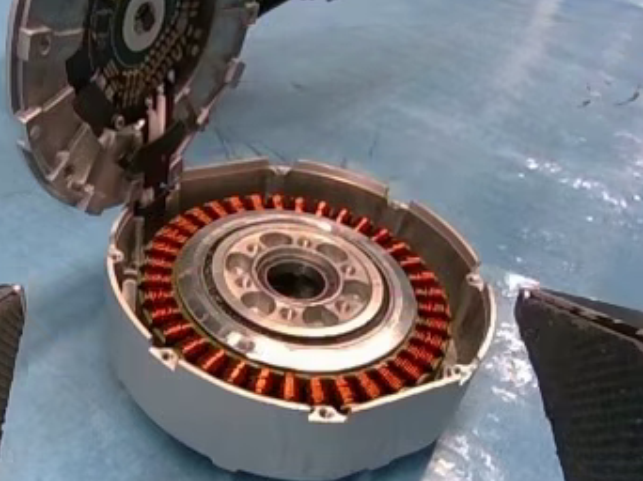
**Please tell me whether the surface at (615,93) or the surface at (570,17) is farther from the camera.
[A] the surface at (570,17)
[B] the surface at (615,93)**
A

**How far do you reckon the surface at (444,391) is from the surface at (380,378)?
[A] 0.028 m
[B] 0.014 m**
B

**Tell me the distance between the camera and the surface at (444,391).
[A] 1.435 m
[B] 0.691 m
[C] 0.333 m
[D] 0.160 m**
D

